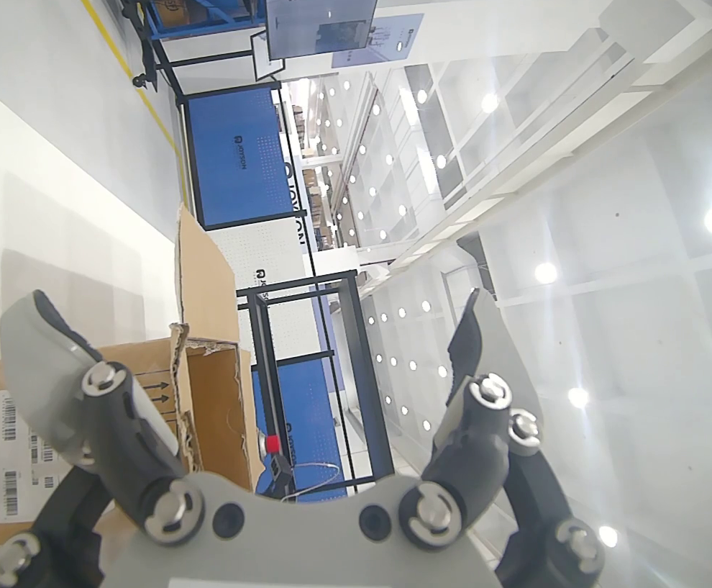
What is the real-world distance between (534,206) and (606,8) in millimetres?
2582

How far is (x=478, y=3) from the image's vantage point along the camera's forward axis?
10.856ft

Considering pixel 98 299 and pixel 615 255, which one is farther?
pixel 615 255

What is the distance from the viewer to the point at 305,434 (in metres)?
3.23

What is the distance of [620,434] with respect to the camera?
4.89 meters

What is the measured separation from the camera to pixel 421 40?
3584 millimetres

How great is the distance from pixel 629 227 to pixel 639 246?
29.3cm

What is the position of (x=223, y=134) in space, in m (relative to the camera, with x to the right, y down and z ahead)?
(-1.410, -1.717, 3.443)

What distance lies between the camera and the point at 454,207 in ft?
18.23

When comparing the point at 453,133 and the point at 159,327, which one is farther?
the point at 453,133

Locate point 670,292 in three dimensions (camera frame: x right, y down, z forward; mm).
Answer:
(3823, -19, 4520)

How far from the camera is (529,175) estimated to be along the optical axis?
5.45 m

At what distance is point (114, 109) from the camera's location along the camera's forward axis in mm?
1838

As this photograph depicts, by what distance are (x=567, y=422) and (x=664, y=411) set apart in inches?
44.56

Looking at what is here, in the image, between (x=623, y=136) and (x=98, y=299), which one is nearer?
(x=98, y=299)

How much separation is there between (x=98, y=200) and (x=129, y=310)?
0.564ft

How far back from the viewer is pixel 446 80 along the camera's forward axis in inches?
198.12
